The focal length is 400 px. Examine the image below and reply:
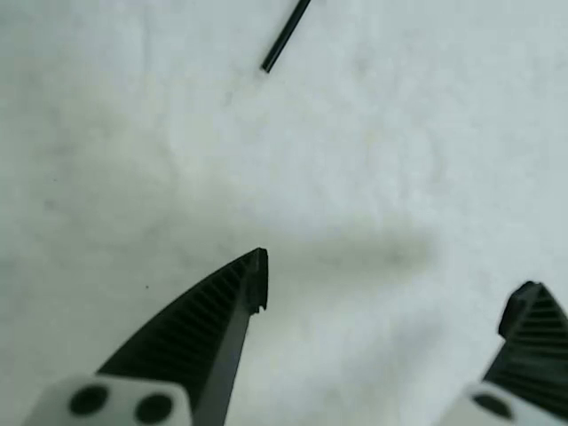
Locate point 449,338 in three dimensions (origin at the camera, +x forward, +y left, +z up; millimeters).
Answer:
(143, -60, -46)

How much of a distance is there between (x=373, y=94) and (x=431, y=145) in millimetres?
27

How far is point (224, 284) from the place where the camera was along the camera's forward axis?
10.5 centimetres

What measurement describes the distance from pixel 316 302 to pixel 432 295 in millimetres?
41

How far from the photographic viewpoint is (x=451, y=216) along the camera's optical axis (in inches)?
5.61

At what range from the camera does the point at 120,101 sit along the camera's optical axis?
5.62 inches

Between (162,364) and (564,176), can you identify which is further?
(564,176)

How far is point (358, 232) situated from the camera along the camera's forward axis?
0.143m

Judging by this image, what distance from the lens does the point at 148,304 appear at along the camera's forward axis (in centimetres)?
14.4

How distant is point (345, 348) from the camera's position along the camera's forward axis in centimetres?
14.4

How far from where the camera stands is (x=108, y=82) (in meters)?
0.143

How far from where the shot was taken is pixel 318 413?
14.4 centimetres

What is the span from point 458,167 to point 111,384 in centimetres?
12.6

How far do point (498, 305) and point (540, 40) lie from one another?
3.72 inches

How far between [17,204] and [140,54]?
69mm

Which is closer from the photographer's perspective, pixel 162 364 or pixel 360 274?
pixel 162 364

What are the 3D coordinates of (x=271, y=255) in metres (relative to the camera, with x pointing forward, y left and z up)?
(0.143, 0.003, -0.017)

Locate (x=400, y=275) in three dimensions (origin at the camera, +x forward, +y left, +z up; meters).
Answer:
(0.143, -0.043, -0.024)

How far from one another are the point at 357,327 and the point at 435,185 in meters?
0.057

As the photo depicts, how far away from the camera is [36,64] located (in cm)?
14.3

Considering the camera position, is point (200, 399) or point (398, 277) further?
point (398, 277)
